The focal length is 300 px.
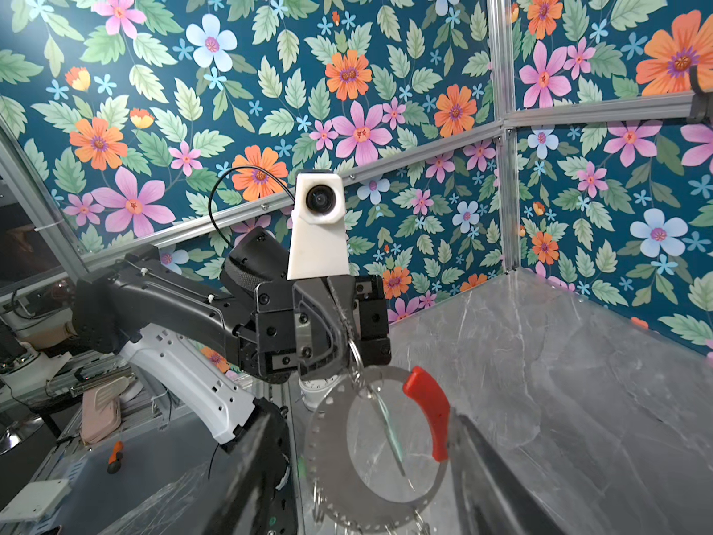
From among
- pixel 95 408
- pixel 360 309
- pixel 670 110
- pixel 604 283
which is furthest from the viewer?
pixel 95 408

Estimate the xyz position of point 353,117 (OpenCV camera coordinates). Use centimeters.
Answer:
(-0.6, -32.6, 68.2)

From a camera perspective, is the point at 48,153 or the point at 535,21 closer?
the point at 48,153

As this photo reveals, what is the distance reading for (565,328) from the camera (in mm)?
645

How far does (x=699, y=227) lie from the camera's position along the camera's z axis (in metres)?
0.478

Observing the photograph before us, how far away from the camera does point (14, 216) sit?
2.104 feet

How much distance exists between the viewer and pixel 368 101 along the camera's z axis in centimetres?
68.1

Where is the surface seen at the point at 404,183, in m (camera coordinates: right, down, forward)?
(0.128, -0.206, 0.772)

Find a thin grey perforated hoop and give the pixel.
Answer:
[325, 462]

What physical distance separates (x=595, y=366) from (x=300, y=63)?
801 mm

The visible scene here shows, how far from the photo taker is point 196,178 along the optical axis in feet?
2.083

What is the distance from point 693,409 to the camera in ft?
1.479

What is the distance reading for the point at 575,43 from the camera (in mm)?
557

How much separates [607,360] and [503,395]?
0.202 meters

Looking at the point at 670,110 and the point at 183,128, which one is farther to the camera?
the point at 183,128

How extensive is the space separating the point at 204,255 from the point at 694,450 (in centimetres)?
89.7

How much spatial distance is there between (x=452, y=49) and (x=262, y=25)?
0.427 metres

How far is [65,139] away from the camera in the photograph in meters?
0.556
